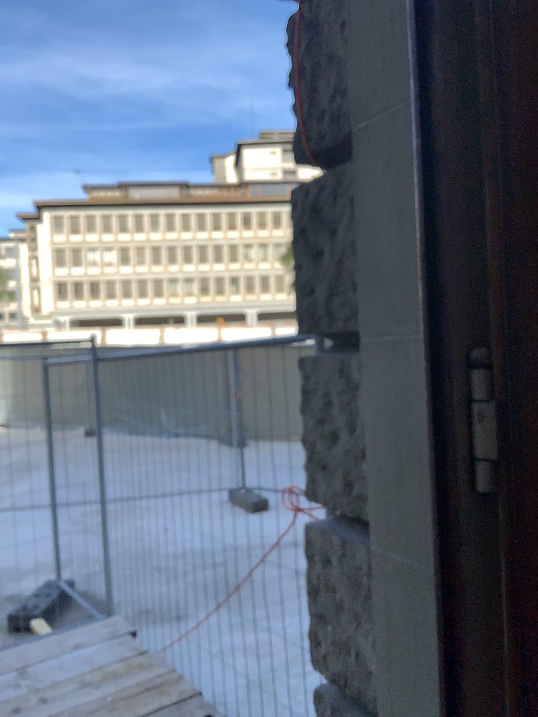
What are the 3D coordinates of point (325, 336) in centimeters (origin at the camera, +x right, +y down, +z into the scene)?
(16, -4, 172)

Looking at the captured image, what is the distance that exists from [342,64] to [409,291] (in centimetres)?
64

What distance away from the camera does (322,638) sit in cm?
178

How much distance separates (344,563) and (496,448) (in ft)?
2.77

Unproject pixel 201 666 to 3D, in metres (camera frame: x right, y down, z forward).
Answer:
(-0.39, 1.87, 3.60)

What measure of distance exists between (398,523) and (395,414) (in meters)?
0.25

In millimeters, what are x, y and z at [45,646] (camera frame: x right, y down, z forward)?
(-1266, 1684, 3451)

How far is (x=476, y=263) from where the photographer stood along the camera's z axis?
101 centimetres

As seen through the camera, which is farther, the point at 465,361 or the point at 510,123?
the point at 465,361

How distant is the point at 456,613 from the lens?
1010 millimetres

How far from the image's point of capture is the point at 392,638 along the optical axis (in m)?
1.46

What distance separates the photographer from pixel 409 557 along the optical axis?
1343mm

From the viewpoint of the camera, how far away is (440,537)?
101 centimetres

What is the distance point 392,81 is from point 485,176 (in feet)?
1.63

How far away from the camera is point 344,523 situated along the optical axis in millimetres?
1684

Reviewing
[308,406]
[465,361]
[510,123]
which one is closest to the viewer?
[510,123]

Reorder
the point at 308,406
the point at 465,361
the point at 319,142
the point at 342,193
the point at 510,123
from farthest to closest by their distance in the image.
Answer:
the point at 308,406 → the point at 319,142 → the point at 342,193 → the point at 465,361 → the point at 510,123

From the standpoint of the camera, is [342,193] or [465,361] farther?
[342,193]

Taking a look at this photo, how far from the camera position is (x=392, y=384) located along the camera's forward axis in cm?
141

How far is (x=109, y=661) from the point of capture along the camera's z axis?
3.28 meters

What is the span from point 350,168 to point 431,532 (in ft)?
2.94

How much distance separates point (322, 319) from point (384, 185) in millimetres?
457
